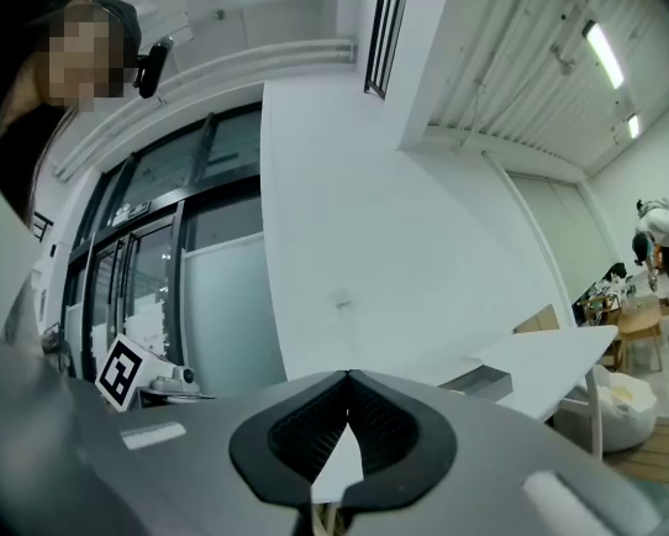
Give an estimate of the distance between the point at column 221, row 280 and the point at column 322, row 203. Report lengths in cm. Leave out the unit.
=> 101.2
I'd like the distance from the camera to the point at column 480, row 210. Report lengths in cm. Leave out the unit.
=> 128.0
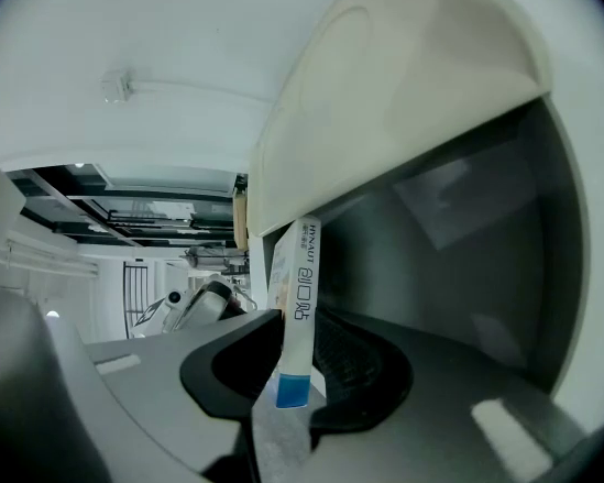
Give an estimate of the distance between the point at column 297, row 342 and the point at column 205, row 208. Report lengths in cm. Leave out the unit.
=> 198.9
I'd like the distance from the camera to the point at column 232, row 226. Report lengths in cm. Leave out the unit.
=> 214.3
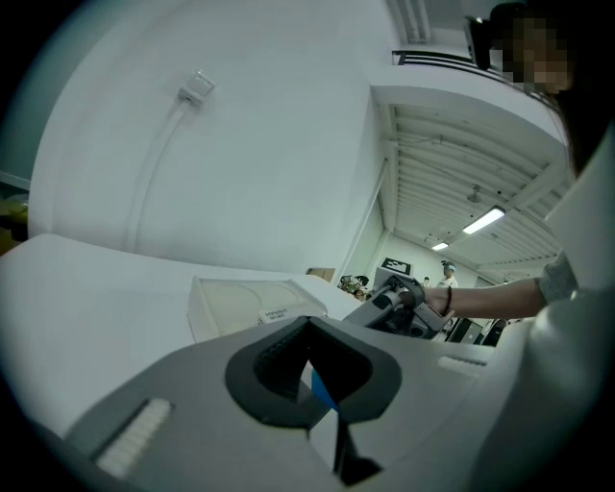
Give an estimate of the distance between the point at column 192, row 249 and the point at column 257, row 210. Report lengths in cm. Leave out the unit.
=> 31.2
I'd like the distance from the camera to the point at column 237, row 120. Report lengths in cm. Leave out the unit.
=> 39.1
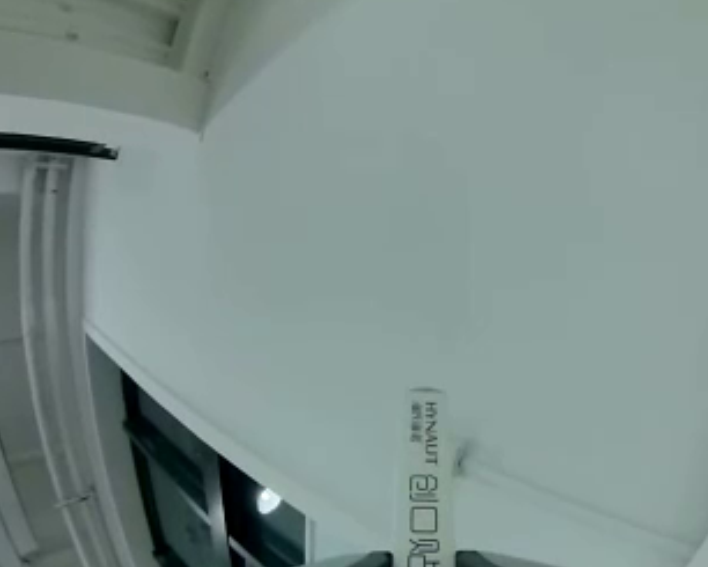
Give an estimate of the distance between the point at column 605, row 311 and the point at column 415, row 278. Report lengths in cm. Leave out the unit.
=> 36.7
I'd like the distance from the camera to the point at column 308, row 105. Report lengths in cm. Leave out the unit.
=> 97.1
